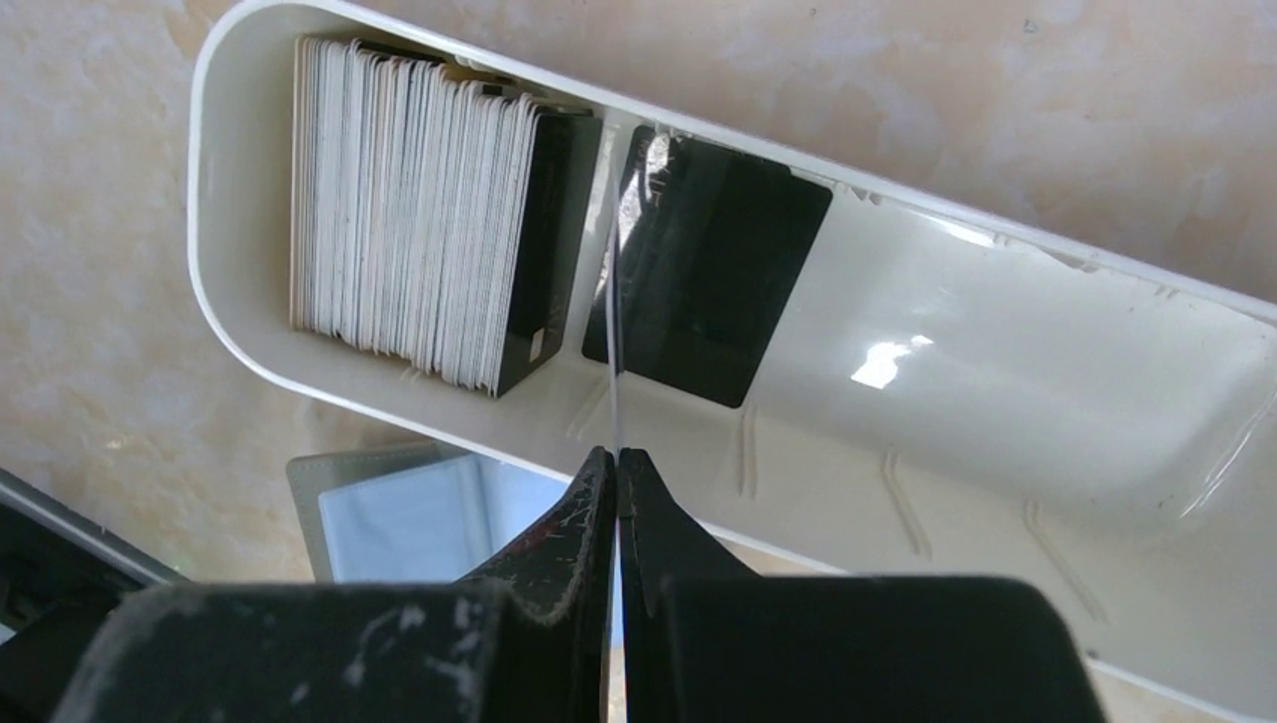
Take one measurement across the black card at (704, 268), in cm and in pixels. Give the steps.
True size ≈ 6.2 cm
Edge pixels: (621, 240), (788, 296)
Apparent size = √((788 − 621)² + (296 − 240)²) = 176 px
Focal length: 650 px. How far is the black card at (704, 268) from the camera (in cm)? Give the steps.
Distance = focal length × true size / apparent size = 650 × 6.2 / 176 = 22.9 cm
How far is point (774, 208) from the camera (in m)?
0.22
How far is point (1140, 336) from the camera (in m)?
0.22
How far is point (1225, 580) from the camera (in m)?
0.21
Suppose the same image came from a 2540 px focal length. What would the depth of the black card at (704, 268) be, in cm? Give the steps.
Distance = focal length × true size / apparent size = 2540 × 6.2 / 176 = 89.5 cm
